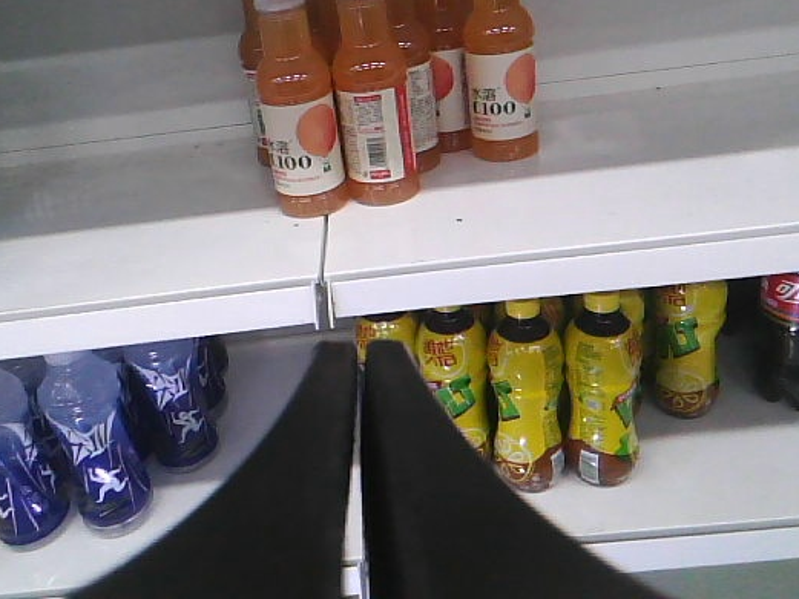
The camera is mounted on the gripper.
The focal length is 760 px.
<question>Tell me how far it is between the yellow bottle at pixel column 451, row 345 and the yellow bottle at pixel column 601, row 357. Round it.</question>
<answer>approx. 5 inches</answer>
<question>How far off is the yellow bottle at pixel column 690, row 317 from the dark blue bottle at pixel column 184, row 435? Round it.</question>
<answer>approx. 21 inches</answer>
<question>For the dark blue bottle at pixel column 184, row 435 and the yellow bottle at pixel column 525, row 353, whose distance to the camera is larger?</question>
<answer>the dark blue bottle</answer>
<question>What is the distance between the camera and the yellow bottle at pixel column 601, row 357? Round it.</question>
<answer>approx. 26 inches</answer>
